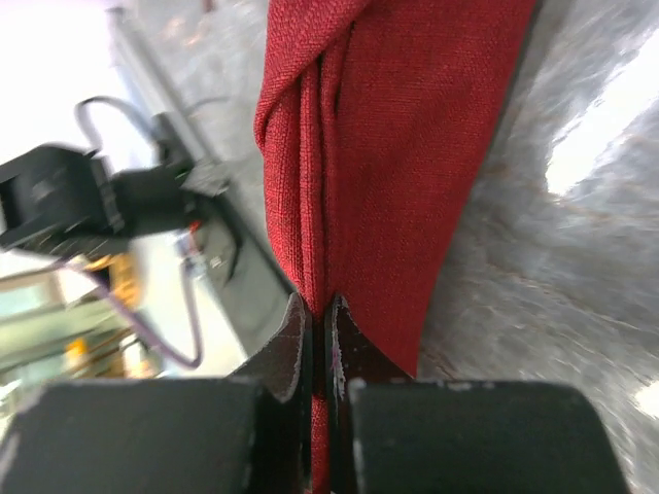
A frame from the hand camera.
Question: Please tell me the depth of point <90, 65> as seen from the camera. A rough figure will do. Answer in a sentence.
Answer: It's about 56 centimeters away.

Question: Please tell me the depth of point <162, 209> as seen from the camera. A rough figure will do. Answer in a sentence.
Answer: It's about 36 centimeters away.

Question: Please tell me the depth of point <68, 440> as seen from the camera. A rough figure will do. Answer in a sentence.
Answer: It's about 3 centimeters away.

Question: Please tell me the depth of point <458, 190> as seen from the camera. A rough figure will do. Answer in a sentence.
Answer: It's about 15 centimeters away.

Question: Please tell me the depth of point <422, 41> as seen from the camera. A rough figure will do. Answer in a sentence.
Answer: It's about 13 centimeters away.

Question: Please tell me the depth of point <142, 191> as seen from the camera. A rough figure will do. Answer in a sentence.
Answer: It's about 35 centimeters away.

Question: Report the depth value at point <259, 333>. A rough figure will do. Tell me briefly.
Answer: 34 centimeters, roughly.

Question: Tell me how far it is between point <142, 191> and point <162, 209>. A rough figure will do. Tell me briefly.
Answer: Close to 2 centimeters.

